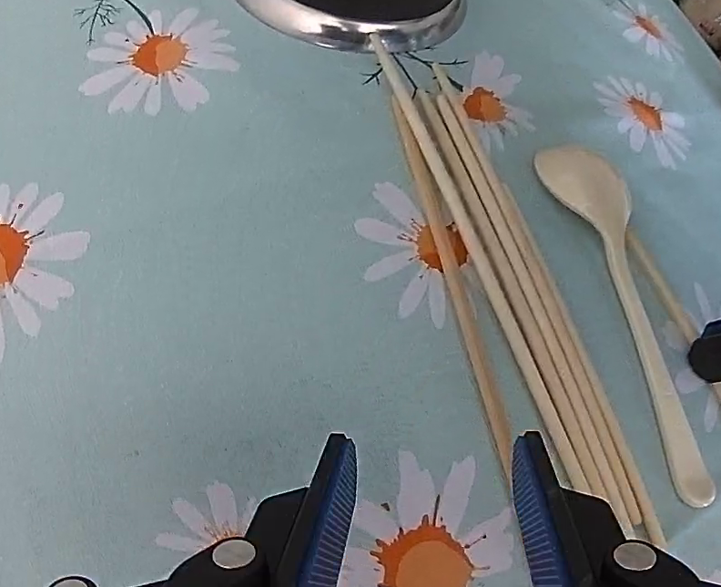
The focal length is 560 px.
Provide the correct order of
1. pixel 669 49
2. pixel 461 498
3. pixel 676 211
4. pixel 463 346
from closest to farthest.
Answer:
pixel 461 498
pixel 463 346
pixel 676 211
pixel 669 49

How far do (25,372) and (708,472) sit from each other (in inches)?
9.19

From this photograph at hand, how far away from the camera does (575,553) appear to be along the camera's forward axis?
0.246 feet

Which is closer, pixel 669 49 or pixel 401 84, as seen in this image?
pixel 401 84

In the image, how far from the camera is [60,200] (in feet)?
0.54

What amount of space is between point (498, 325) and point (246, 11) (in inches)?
6.61

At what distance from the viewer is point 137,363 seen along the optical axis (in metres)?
0.15

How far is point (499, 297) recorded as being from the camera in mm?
184

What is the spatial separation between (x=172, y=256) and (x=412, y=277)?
0.253ft

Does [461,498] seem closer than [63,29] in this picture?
Yes

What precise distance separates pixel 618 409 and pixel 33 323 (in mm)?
194

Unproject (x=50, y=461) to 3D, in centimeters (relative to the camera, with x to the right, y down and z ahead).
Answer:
(-8.7, 4.4, 13.3)

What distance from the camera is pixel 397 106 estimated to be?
0.697ft

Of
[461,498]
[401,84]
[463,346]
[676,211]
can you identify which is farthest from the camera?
[676,211]

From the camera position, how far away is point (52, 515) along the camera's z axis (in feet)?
0.42

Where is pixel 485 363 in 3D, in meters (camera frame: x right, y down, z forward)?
(0.039, 0.022, 0.174)

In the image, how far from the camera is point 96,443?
0.455 feet

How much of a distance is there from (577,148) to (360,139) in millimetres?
97

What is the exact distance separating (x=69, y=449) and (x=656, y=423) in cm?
19.4

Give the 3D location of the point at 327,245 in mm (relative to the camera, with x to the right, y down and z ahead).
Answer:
(-11, -15, 180)

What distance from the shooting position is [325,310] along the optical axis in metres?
0.17

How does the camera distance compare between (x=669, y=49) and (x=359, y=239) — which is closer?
(x=359, y=239)

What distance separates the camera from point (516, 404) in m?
0.17
